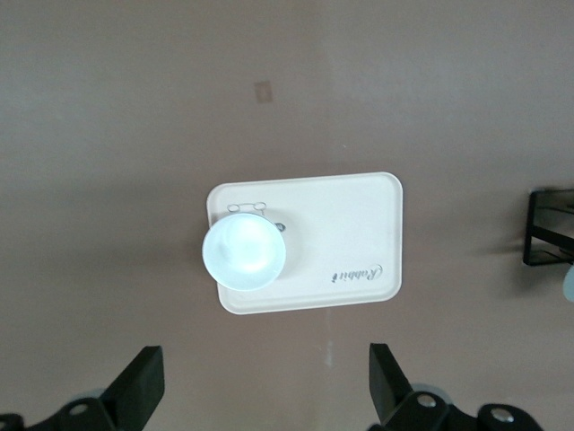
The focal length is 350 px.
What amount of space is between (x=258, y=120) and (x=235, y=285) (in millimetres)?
248

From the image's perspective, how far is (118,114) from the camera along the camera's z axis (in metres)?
0.501

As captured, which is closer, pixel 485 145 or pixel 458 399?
pixel 485 145

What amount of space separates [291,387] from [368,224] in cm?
33.2

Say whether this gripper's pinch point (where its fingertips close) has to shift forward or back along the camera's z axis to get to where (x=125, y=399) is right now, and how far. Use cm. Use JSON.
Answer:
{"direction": "back", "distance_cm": 4.9}

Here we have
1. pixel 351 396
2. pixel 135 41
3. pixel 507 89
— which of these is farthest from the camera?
pixel 351 396

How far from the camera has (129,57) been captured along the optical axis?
1.588 ft

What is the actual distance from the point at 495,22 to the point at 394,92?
0.575 feet

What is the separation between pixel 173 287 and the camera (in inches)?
22.49

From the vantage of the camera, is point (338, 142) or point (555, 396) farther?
point (555, 396)

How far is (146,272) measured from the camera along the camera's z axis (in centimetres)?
56.2

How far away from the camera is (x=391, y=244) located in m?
0.578

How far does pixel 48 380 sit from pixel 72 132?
1.399ft

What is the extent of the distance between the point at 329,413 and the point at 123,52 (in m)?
0.696

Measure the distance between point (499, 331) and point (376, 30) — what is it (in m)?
0.564

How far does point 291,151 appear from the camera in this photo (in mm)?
531

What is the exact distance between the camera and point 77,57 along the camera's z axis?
0.480 meters

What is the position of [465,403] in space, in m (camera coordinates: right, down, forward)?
(0.342, 0.358, 0.670)

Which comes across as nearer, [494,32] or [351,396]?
[494,32]

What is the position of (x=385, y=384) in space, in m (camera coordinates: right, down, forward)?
(0.034, 0.058, 0.122)

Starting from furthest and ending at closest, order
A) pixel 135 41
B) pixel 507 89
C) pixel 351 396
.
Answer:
pixel 351 396, pixel 507 89, pixel 135 41

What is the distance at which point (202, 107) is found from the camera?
50.7cm

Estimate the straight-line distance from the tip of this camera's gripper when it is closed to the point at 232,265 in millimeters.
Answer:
391

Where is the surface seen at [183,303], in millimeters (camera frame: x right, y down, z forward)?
(-178, 141, 579)

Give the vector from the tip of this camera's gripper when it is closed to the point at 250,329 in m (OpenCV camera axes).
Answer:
(-0.057, 0.129, 0.436)

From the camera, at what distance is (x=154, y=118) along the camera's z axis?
50.6 cm

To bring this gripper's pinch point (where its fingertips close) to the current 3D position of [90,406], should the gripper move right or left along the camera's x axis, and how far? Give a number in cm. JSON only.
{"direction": "left", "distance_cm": 5.0}
